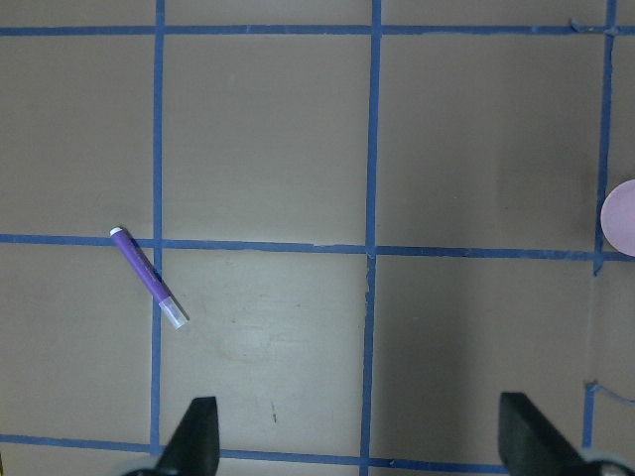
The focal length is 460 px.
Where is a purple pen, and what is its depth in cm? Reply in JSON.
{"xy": [135, 257], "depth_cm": 52.1}
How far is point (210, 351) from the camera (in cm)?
52.6
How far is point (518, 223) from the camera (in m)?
0.50
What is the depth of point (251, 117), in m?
0.51
